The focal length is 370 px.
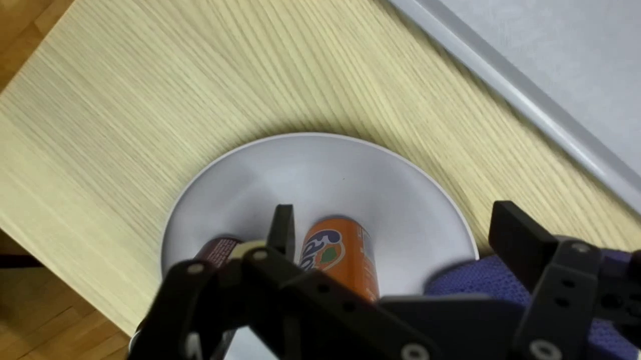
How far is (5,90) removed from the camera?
0.28 m

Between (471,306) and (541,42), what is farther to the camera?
(541,42)

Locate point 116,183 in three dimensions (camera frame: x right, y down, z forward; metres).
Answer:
(-0.173, 0.006, 0.304)

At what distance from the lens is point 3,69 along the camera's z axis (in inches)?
24.23

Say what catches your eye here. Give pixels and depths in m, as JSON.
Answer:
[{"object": "purple cloth", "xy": [470, 275], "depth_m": 0.284}, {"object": "orange Fanta can", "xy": [345, 245], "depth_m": 0.249}]

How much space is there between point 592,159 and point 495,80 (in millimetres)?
88

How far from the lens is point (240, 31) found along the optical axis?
0.26 meters

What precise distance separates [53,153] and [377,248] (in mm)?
277

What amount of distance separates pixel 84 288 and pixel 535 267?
14.91 inches

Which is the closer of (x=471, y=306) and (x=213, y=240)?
(x=471, y=306)

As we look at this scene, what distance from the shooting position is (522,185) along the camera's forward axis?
27.7 centimetres

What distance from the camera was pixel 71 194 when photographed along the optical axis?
31.2 centimetres

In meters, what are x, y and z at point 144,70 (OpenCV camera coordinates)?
(-0.133, -0.078, 0.270)

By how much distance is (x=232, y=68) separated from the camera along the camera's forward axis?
0.27 metres

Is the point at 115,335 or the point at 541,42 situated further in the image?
the point at 115,335

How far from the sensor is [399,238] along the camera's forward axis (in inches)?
11.70

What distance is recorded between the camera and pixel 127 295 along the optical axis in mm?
344

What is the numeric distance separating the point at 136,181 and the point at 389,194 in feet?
0.68
